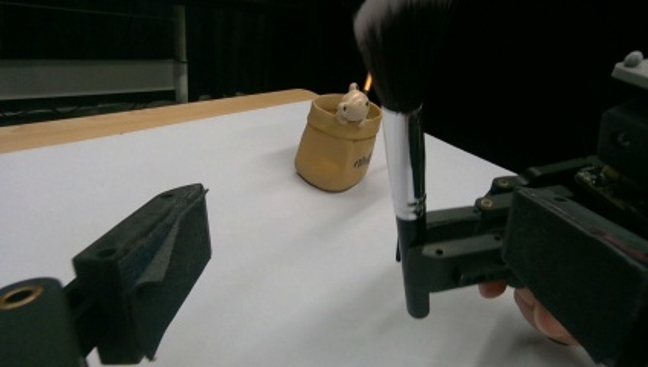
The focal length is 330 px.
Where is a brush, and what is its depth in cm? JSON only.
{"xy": [402, 138], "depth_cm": 10.7}
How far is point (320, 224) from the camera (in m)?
0.296
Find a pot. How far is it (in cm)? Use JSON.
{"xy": [340, 142], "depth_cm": 31.1}
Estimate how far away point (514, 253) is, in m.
0.090
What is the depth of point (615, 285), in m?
0.062
